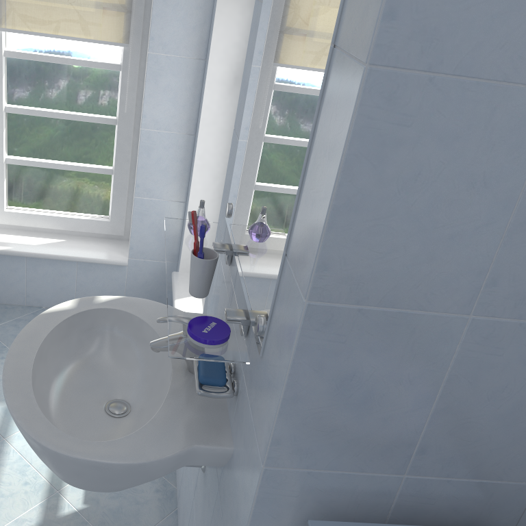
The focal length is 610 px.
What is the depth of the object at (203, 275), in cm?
128.0
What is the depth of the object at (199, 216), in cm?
155.2
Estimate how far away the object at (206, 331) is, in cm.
116.4
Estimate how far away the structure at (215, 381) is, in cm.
133.2
